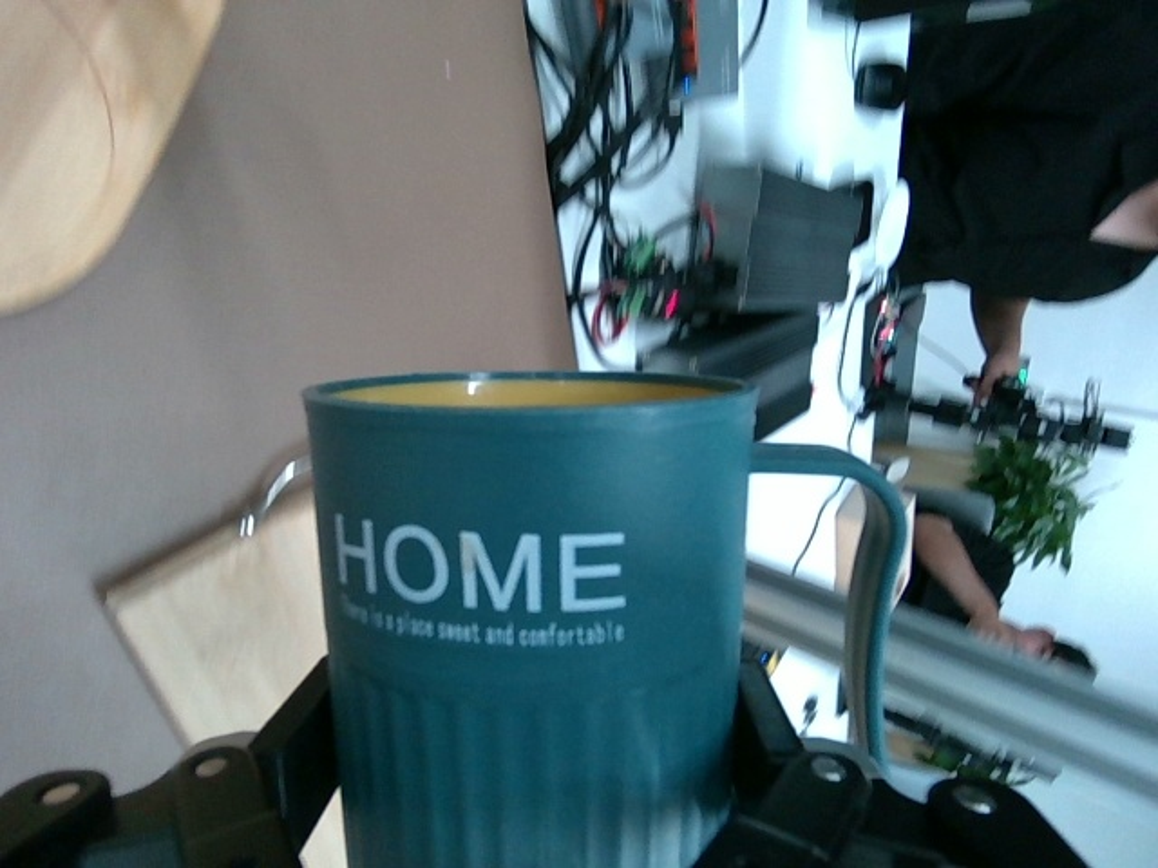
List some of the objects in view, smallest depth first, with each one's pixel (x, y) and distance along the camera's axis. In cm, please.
1. wooden cutting board: [93, 93], 26.0 cm
2. wooden cutting board: [223, 628], 34.2 cm
3. gray metal box: [789, 241], 65.6 cm

